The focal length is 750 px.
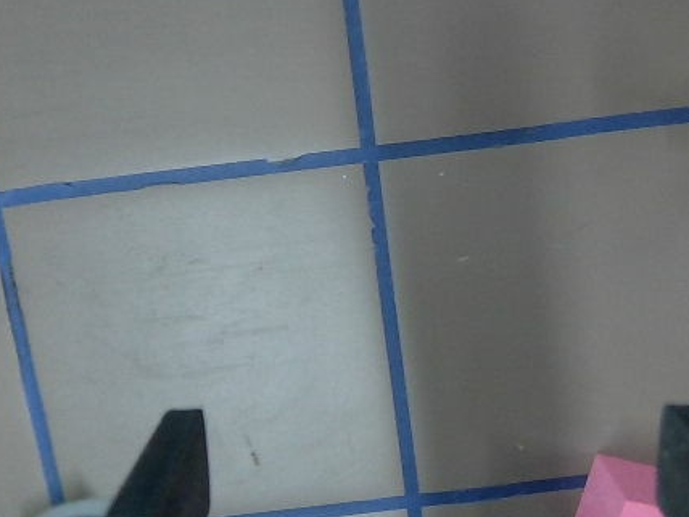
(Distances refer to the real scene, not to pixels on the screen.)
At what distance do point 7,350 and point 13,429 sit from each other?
5.5 cm

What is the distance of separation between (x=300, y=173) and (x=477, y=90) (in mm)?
120

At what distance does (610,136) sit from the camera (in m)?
0.46

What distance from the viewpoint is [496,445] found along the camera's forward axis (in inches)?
19.81

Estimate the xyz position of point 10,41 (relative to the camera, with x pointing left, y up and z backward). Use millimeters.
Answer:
(200, 130, -456)

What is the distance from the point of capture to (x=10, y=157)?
0.47m

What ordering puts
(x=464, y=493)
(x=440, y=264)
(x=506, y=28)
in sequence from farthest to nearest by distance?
(x=464, y=493)
(x=440, y=264)
(x=506, y=28)

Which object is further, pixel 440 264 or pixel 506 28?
pixel 440 264

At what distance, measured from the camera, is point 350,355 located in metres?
0.49

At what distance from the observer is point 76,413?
507mm

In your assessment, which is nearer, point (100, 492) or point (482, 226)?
point (482, 226)

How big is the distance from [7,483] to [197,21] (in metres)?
0.33

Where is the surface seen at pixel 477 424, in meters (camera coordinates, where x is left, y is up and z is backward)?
(-0.088, -0.110, -0.500)

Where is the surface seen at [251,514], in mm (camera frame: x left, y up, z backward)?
(62, -174, -519)

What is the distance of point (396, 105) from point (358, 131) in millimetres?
28

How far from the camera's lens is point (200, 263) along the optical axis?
1.581 feet

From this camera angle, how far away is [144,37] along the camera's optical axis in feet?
1.49

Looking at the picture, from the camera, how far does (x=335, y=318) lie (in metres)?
0.49

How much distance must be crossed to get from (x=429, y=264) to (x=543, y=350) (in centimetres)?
9.5

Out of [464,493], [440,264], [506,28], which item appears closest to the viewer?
[506,28]

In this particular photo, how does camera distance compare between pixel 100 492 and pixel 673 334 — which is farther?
pixel 100 492

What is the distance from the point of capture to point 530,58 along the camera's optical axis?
449 millimetres

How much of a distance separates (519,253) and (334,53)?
0.556 feet
